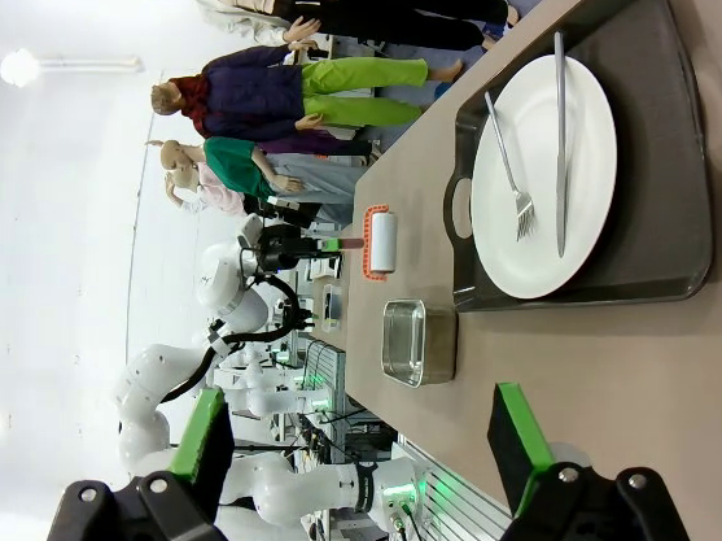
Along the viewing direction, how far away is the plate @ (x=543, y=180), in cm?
46.5 centimeters or so.
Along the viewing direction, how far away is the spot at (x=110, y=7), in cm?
352.0 centimeters or so.
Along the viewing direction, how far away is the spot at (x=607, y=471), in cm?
34.5 centimeters or so.
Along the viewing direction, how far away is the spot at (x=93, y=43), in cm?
378.2 centimeters or so.
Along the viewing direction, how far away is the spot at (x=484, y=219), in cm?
57.1 centimeters or so.
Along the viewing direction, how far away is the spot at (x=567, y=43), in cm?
42.1 centimeters or so.
